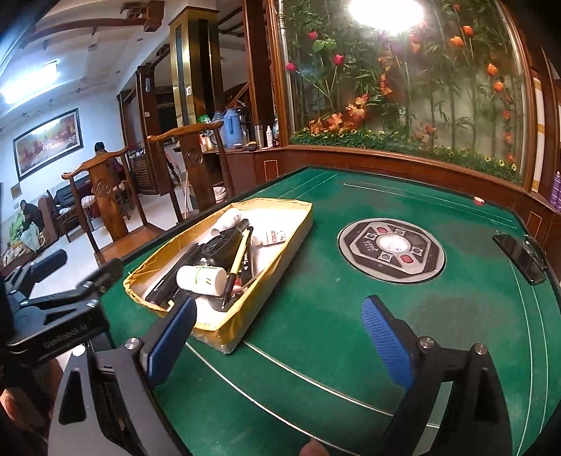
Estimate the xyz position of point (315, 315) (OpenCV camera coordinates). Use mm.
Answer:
(41, 90, 229)

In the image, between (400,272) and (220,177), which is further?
(220,177)

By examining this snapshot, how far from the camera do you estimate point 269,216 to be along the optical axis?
41.0 cm

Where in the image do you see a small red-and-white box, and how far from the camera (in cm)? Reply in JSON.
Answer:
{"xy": [275, 237], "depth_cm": 34.9}

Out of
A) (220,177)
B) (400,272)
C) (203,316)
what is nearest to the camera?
(203,316)

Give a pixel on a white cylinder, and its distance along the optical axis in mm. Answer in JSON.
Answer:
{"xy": [201, 279], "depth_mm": 226}

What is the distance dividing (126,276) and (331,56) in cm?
158.5

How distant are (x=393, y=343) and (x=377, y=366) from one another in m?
0.129

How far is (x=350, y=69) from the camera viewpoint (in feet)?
3.362

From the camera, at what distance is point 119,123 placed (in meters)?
3.290

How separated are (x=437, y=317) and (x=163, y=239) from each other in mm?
486

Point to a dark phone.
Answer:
[518, 257]

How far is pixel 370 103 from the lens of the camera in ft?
3.550

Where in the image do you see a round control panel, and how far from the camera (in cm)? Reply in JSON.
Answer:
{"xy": [391, 250], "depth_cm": 31.5}

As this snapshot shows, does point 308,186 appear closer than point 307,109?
Yes

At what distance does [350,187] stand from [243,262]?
0.430m

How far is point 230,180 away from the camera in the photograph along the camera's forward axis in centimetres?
126.1

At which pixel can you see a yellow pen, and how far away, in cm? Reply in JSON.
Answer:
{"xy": [238, 257], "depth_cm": 27.5}

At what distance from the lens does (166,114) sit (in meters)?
3.309

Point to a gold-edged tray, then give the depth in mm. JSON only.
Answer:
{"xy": [274, 270], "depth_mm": 241}

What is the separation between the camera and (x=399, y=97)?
96.2 cm

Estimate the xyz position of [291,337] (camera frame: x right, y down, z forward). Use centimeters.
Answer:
(1.3, 10.6, 20.8)

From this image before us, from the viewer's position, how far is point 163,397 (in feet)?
0.468
